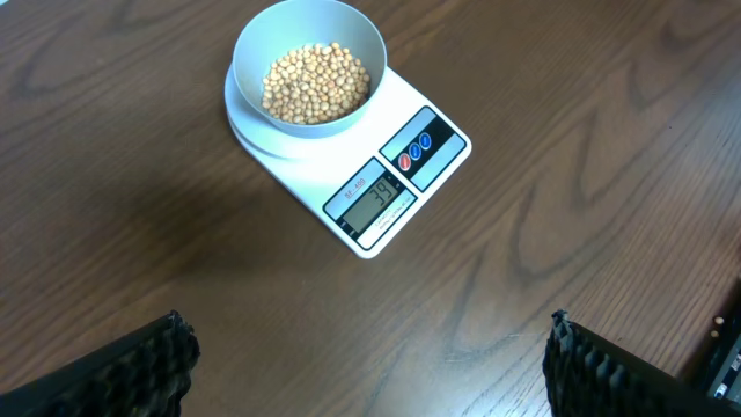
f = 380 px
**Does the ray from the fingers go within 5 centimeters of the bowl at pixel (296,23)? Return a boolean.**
false

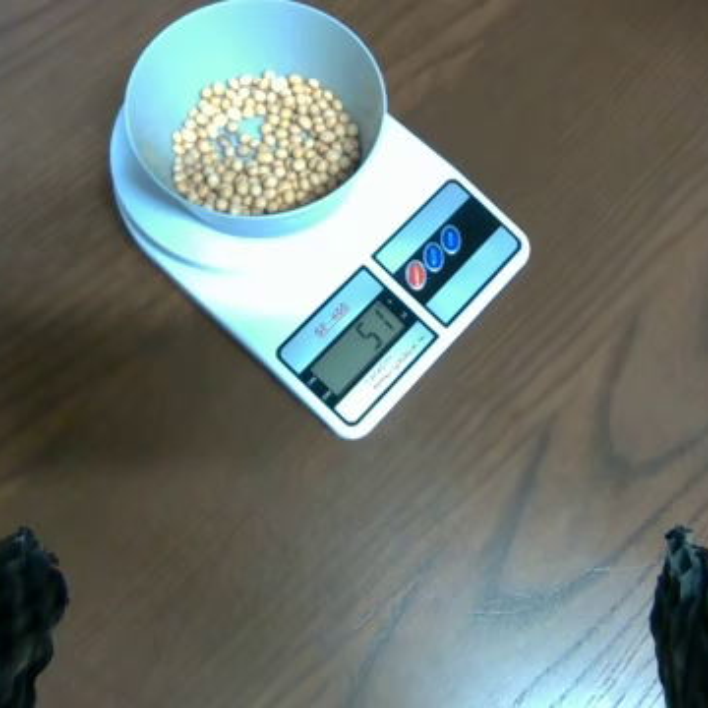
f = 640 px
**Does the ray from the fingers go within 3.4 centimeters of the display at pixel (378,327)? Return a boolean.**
false

